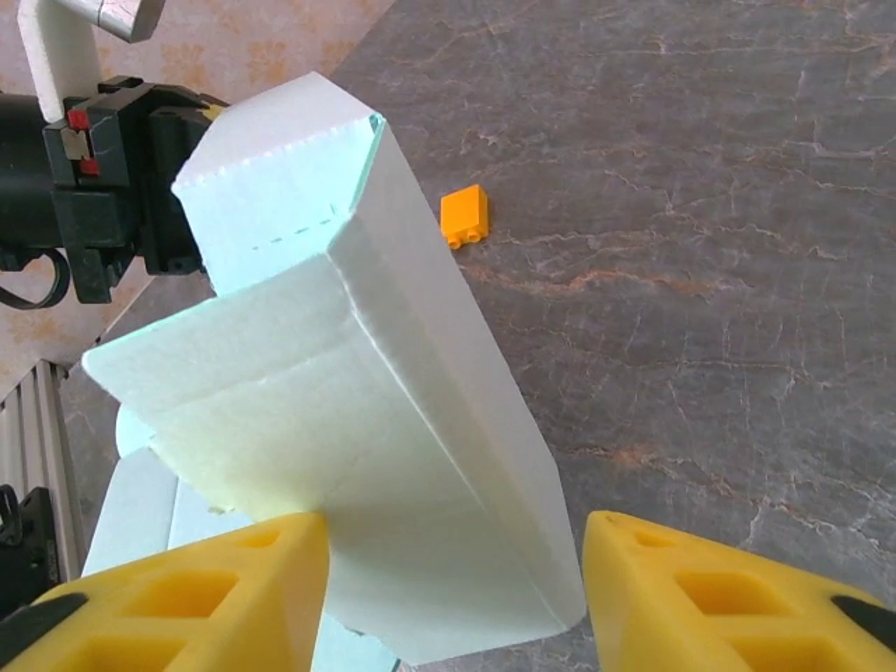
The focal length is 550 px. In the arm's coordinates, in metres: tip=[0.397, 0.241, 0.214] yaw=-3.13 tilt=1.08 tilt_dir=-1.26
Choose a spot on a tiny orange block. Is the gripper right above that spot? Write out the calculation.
Tiny orange block: pixel (465, 214)
Spot straight below the gripper: (455, 537)
Gap right in the image ~ -0.086 m
Gap up in the image ~ 0.257 m
Image right, in the arm's axes = (cos(yaw), sin(yaw)) = (cos(-3.13), sin(-3.13)) = (-1.000, -0.012)
Image up, in the arm's axes = (-sin(yaw), cos(yaw)) = (0.012, -1.000)
Move = gap right * image right + gap up * image up = -0.086 * (-1.000, -0.012) + 0.257 * (0.012, -1.000) = (0.089, -0.256) m
Goal = tip + move = (0.397, 0.241) + (0.089, -0.256) = (0.486, -0.015) m
Distance to move = sqrt(0.089**2 + (-0.256)**2) = 0.271 m
Lined up (within 0.02 m)? 0.271 >= 0.02, so no
